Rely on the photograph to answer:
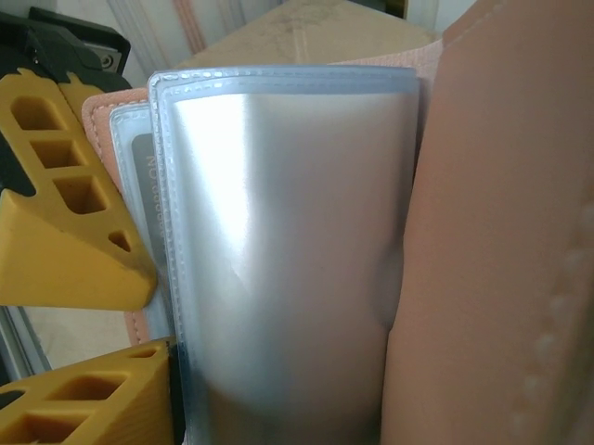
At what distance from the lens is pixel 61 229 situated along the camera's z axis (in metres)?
0.08

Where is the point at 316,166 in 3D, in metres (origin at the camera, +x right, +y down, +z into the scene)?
(0.004, -0.009, 0.064)

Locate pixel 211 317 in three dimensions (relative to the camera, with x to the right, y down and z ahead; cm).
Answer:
(-1.7, 2.0, 7.3)

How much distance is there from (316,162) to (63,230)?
0.197 ft

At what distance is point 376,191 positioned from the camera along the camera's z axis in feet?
0.22

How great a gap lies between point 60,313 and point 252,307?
1.383 feet

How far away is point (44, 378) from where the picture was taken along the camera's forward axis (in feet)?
0.23

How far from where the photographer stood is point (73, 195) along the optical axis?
0.09 metres

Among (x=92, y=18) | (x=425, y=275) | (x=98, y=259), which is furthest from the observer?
(x=92, y=18)

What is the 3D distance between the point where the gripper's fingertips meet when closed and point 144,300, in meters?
0.04

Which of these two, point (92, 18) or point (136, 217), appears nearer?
point (136, 217)

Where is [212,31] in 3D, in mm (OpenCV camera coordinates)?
(-165, -378, 726)

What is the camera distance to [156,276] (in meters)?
0.10

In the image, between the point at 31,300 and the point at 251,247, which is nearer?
the point at 251,247

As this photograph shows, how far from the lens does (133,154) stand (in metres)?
0.09

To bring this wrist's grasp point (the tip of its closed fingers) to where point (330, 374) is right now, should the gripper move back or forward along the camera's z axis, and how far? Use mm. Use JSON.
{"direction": "back", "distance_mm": 20}

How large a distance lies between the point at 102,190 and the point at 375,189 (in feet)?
0.23

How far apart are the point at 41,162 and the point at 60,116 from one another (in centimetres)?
1.4

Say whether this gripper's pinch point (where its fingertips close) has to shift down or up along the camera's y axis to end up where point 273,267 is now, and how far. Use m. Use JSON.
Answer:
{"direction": "up", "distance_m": 0.025}

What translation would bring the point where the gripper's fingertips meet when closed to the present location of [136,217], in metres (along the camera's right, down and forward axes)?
(-0.042, -0.035, 0.001)

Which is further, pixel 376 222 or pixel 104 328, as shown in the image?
pixel 104 328

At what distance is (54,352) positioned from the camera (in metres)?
0.37

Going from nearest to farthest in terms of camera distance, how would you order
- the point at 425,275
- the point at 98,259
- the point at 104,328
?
the point at 425,275
the point at 98,259
the point at 104,328

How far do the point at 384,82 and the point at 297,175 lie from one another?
23mm

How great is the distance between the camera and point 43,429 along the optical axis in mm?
60

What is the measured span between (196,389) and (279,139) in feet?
0.19

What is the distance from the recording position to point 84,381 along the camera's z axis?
71mm
